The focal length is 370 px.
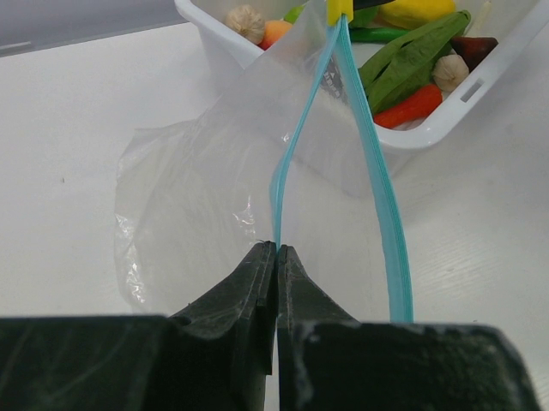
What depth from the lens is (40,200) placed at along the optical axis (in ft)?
1.428

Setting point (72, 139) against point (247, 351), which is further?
point (72, 139)

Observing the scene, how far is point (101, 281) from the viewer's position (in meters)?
0.390

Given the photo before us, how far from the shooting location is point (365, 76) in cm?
47.3

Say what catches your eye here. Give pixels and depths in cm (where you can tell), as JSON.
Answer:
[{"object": "yellow slider", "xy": [339, 10]}, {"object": "zip-top bag", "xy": [196, 197], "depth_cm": 41.1}]

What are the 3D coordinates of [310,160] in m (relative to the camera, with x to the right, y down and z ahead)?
(0.042, -0.052, 0.433)

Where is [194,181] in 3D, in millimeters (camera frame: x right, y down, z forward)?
(-88, -27, 417)

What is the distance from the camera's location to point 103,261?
401mm

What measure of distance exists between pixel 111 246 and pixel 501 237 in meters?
0.439

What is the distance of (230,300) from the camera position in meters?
0.089

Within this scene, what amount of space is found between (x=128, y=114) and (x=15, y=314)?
0.878 feet

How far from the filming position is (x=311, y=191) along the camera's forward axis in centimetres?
42.7

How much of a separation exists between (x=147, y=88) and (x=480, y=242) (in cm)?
47.0

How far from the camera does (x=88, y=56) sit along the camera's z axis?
1.802ft

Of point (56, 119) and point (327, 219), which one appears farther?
point (56, 119)

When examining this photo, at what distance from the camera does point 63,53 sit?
0.551 meters

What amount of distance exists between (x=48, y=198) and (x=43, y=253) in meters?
0.068

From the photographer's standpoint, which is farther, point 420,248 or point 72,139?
point 72,139
